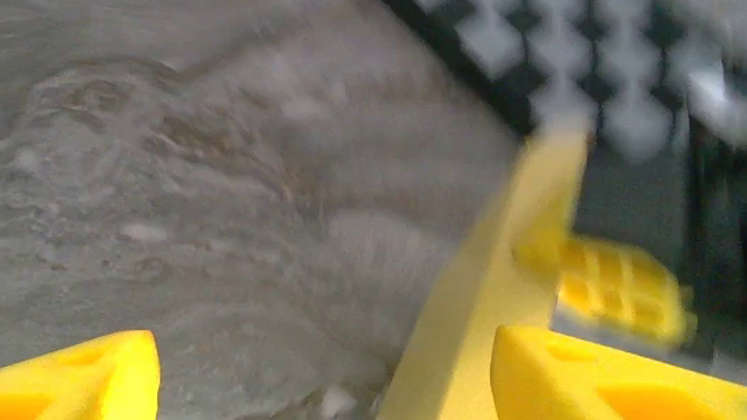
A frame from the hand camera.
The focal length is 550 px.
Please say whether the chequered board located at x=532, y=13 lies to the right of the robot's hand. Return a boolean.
true
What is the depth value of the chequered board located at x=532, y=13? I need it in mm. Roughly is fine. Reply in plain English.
454mm, roughly.
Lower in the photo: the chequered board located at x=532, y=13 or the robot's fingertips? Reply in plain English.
In the photo, the robot's fingertips appear lower than the chequered board located at x=532, y=13.
